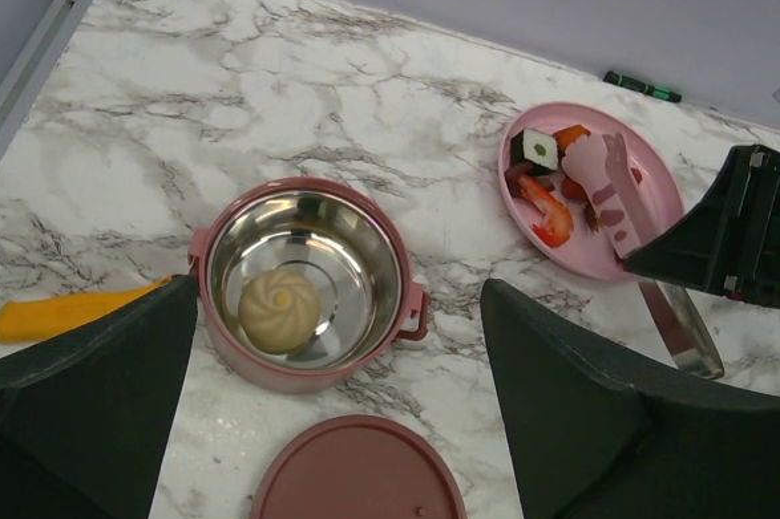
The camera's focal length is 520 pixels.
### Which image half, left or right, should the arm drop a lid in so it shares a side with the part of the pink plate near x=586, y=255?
right

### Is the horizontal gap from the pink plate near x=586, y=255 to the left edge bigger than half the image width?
yes

